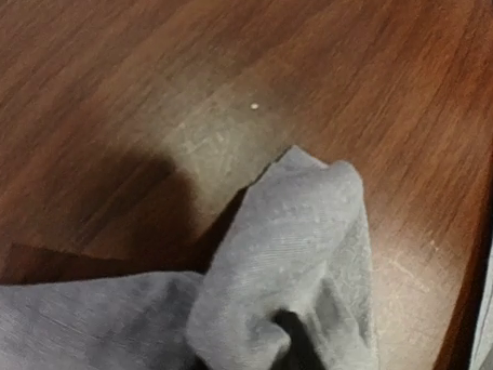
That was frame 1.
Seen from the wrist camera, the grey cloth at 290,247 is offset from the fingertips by 0.7 centimeters right.
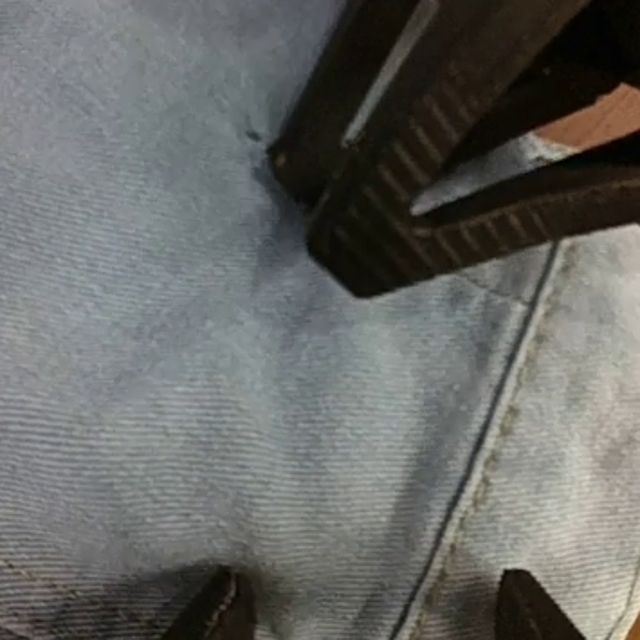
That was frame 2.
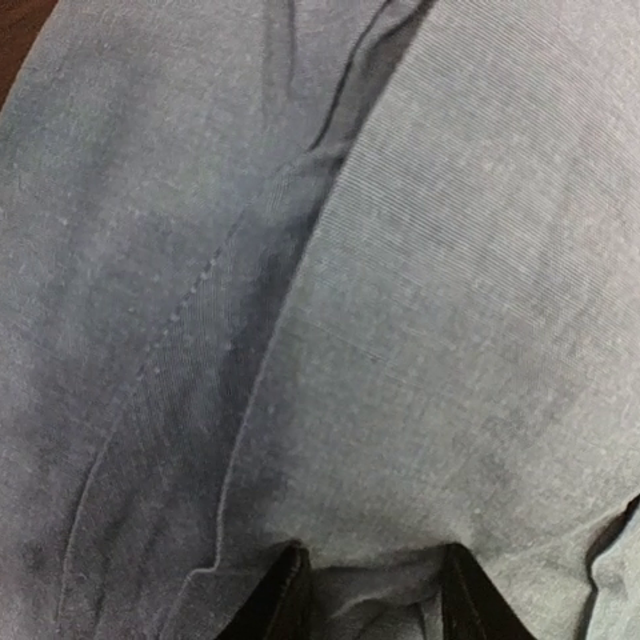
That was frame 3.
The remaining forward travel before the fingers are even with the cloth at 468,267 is 1.9 centimeters.
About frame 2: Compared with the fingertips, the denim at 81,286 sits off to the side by 5.1 centimeters left.
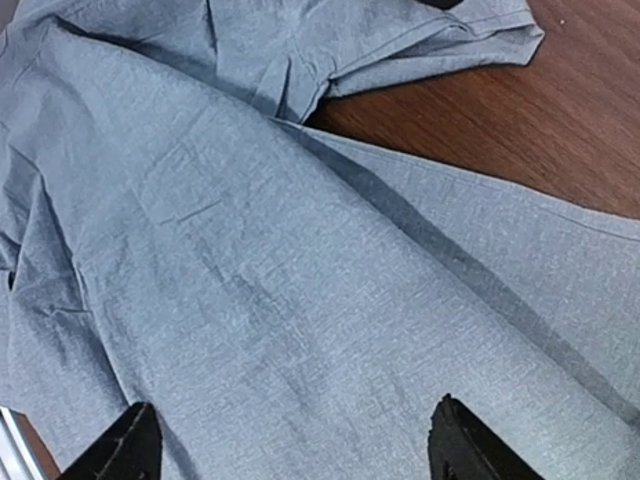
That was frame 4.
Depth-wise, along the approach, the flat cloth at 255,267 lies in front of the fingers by 14.8 centimeters.
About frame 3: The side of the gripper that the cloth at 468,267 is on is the right.
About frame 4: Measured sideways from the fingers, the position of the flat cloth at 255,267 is 2.0 centimeters left.
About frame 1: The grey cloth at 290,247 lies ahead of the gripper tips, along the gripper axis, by 0.6 centimeters.
